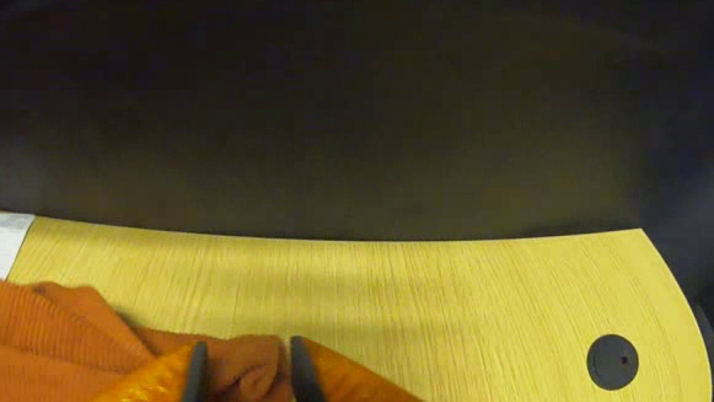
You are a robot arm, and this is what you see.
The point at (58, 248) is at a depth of 21.8 centimeters.
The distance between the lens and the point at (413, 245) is 28.8 centimeters.
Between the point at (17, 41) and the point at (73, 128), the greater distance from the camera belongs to the point at (73, 128).
